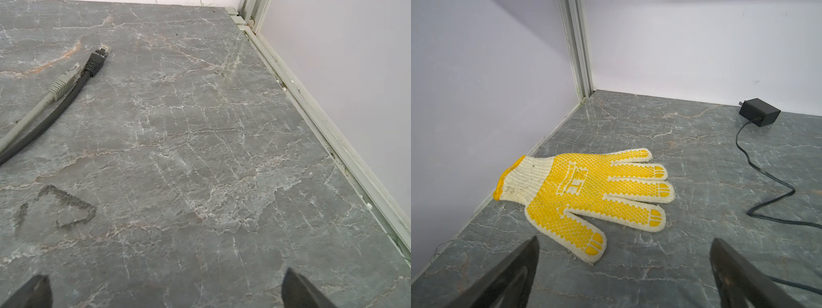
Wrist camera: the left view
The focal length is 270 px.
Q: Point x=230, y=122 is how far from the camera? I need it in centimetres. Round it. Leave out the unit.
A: 26
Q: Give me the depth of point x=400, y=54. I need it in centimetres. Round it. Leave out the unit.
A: 29
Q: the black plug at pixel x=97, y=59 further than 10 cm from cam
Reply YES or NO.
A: YES.
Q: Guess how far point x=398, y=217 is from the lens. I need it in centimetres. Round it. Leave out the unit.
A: 30
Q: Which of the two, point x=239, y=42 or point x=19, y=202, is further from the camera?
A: point x=239, y=42
